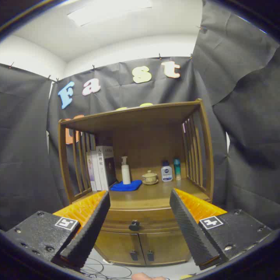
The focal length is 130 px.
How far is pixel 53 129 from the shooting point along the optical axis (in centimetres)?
112.1

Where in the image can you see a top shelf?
(133,116)

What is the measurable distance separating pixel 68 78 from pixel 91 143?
1230mm

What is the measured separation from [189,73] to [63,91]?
1.473 m

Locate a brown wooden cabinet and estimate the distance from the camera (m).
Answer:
(148, 197), 0.476 m

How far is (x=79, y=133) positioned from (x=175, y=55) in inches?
66.13

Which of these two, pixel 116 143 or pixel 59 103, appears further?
pixel 59 103

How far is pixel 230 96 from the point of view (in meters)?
0.729

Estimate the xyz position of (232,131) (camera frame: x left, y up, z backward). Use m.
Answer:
(-0.741, 0.081, -0.801)

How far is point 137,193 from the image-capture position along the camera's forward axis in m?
0.536

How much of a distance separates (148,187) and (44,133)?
3.984 feet

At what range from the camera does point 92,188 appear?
595mm

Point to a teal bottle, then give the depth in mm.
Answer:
(177, 168), 688 mm

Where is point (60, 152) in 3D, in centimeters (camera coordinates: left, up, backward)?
(30.7, -5.5, -41.3)

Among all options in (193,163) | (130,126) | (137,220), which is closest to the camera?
(137,220)

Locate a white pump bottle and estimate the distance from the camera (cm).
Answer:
[125,171], 69.3 cm

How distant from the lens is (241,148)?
71.8cm

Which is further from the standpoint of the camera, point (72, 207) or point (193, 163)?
point (193, 163)

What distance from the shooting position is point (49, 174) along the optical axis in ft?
3.322

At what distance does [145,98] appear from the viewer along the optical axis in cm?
113.1

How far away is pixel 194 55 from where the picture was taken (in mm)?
1053

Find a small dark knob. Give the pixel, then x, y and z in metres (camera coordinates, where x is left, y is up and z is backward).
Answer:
[134, 225], at (0.020, -0.333, -0.326)
